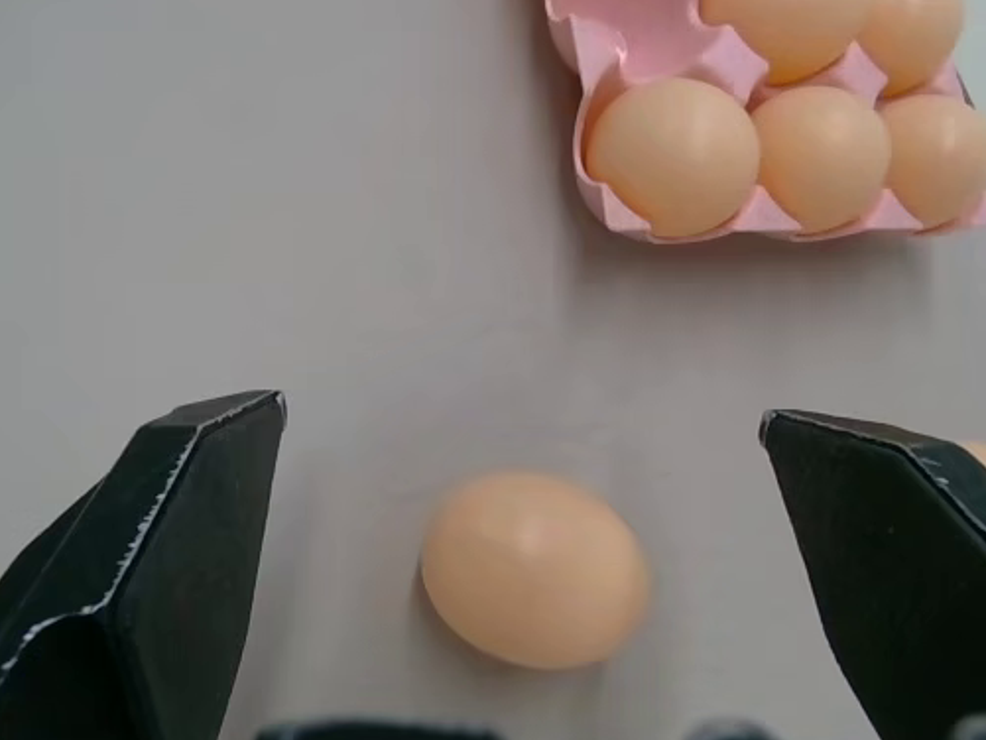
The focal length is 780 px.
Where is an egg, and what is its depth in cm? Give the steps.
Position in the image: (532, 569)
Endpoints: (429, 528), (641, 613)
Size in the image = sqrt((641 - 429)^2 + (613 - 528)^2) = 228 px
Real size ≈ 4.2 cm
Distance = focal length * real size / size in the image = 780 * 4.2 / 228 = 14.4 cm
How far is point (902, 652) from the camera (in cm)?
7.3
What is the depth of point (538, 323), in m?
0.191
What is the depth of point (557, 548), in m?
0.138
